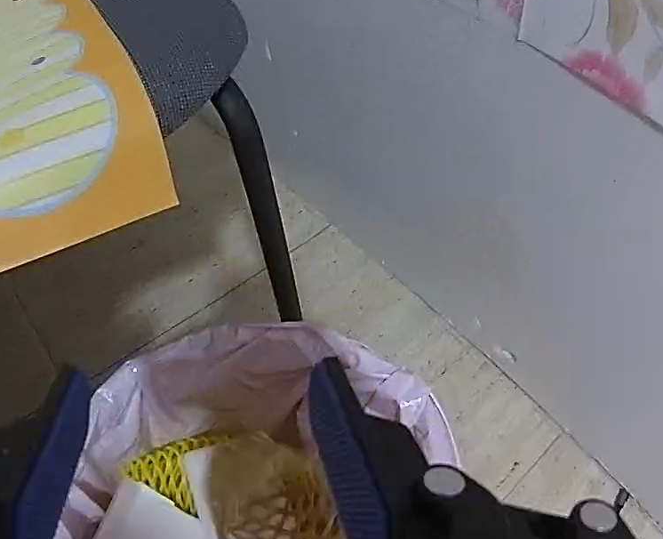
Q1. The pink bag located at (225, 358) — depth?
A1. Around 15 inches.

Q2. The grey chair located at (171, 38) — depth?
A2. Around 11 inches.

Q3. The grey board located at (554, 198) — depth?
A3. Around 20 inches.

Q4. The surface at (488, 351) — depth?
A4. Around 27 inches.

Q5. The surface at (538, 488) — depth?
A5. Around 24 inches.

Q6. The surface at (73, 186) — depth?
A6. Around 10 inches.

